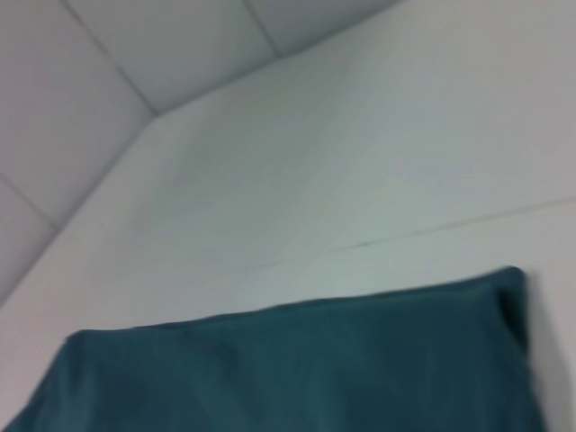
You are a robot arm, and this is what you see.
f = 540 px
<question>Kindly provide the distance between pixel <14, 44> and pixel <553, 134>. [meters] Leave out the unit.</question>
<answer>0.968</answer>
<question>Kindly provide the distance between pixel <38, 38> and pixel <147, 43>. [meters] Leave out the unit.</question>
<answer>0.204</answer>
<question>Kindly provide the distance between pixel <84, 410> and pixel <370, 27>. [meters] Leave out the unit.</question>
<answer>0.681</answer>
